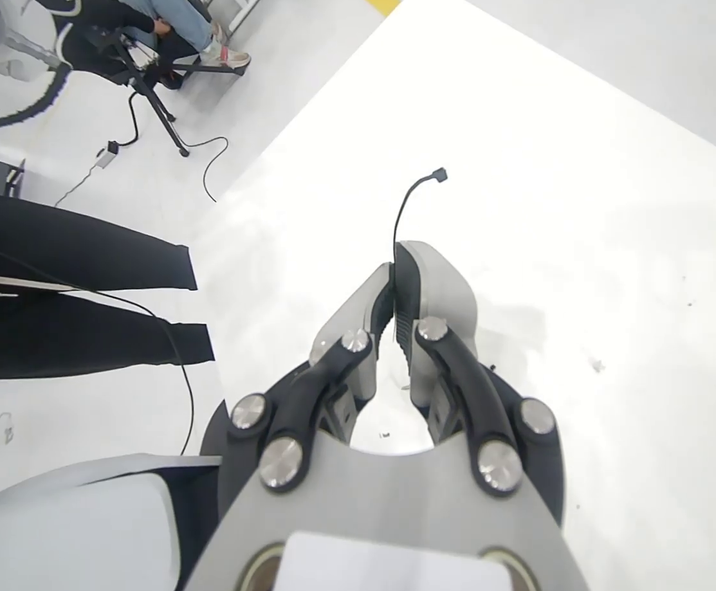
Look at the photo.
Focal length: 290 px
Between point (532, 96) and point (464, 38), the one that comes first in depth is point (532, 96).
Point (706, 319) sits 18.2 cm from the camera.
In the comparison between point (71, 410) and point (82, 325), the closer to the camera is point (82, 325).
